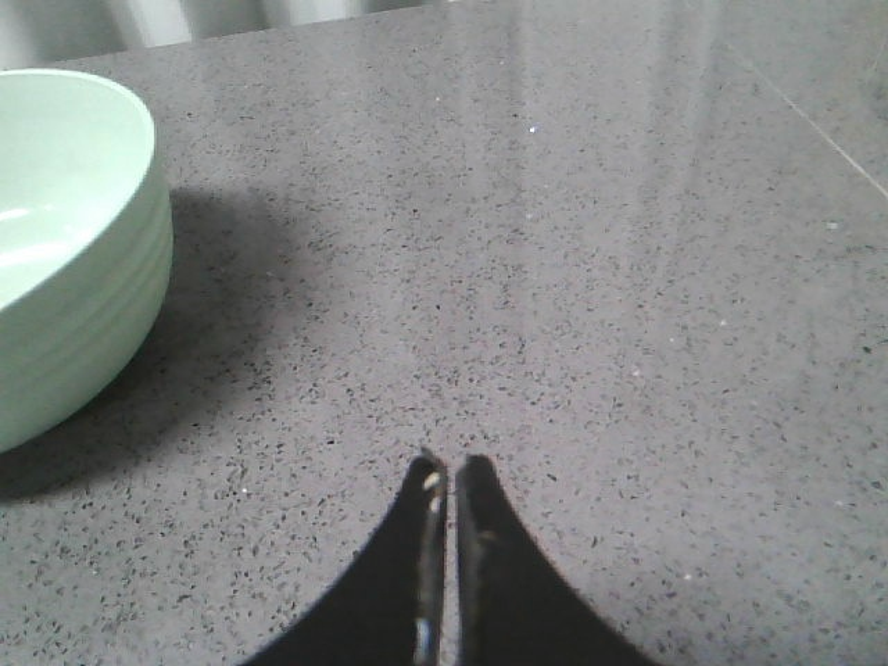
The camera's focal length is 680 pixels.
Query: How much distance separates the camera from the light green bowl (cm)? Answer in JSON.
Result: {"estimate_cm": 34.5}
